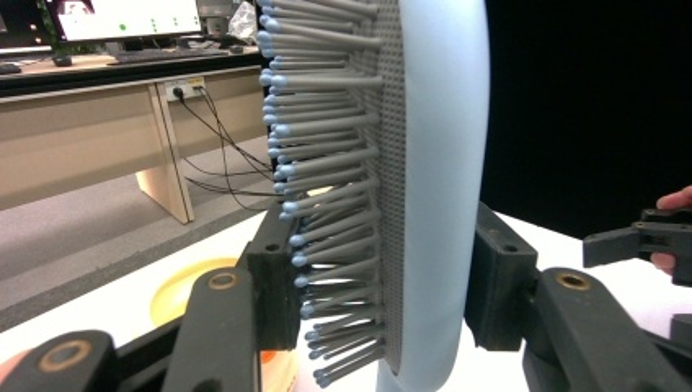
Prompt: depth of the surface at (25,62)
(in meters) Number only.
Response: 1.37

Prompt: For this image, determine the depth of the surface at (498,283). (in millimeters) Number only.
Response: 76

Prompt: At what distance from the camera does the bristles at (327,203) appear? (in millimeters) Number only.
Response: 77

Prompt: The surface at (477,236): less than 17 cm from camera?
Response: yes

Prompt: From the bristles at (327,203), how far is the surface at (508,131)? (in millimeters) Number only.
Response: 629

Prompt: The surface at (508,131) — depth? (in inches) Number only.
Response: 24

